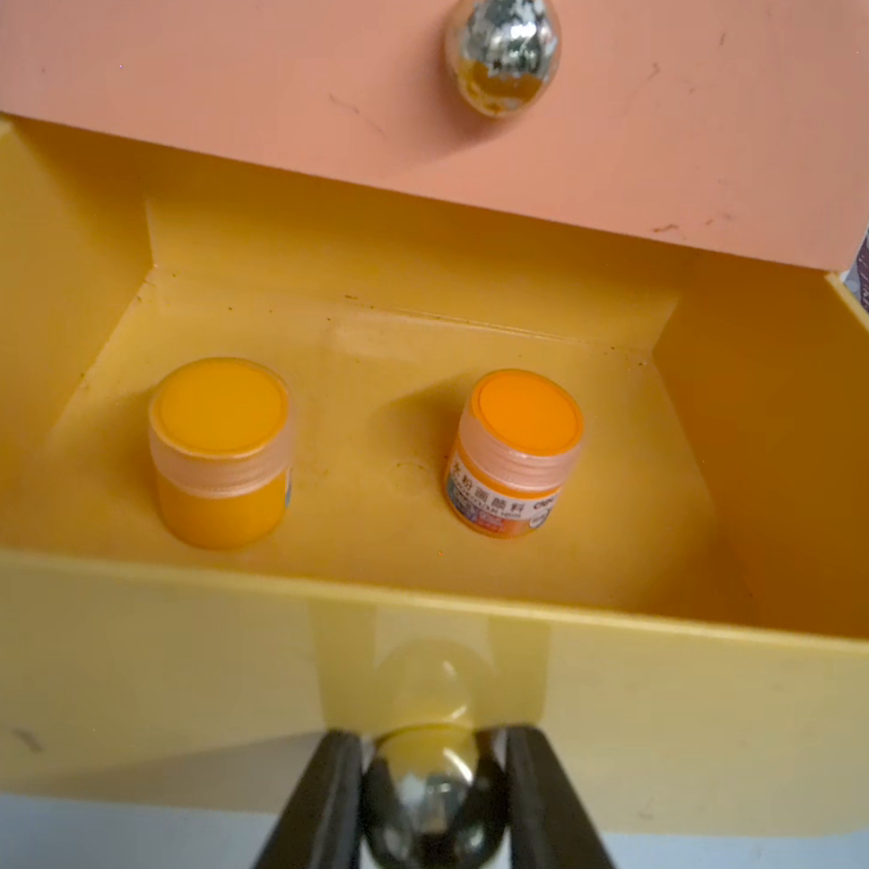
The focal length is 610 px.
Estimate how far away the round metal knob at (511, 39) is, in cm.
10.8
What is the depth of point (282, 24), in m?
0.120
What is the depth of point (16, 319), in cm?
14.8
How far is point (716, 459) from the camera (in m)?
0.204
